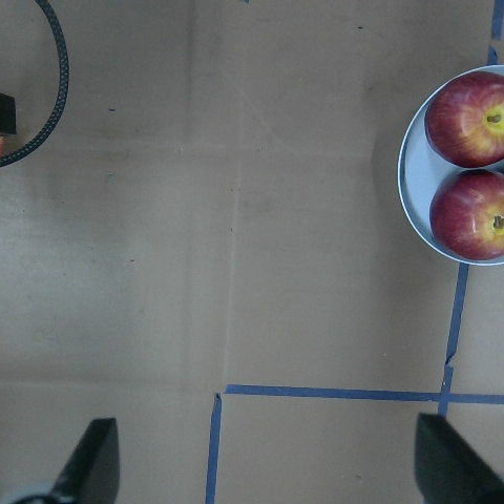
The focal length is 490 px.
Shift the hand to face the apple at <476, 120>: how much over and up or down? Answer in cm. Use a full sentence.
Relative to where the gripper currently aims, the apple at <476, 120> lies 18.7 centimeters to the right and 14.3 centimeters up.
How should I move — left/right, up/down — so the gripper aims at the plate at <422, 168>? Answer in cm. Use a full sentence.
You point straight at the plate after moving 17.1 centimeters to the right and 10.9 centimeters up.
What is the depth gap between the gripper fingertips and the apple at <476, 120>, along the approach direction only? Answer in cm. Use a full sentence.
The gripper's remaining advance to be level with the apple at <476, 120> is 24.3 centimeters.
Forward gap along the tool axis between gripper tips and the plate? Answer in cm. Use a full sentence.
The gripper's remaining advance to be level with the plate is 31.0 centimeters.
